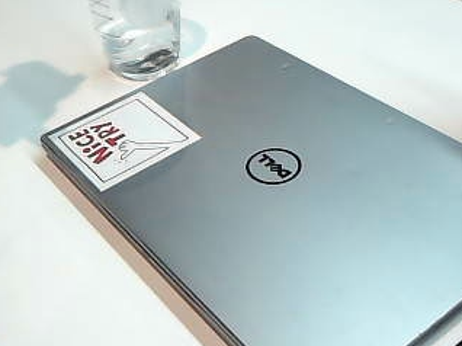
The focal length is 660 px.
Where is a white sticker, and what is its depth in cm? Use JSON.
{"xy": [132, 135], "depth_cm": 53.0}
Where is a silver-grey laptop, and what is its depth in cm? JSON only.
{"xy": [324, 226], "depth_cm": 43.5}
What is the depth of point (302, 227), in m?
0.436
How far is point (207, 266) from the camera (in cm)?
41.9
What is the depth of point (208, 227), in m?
0.445
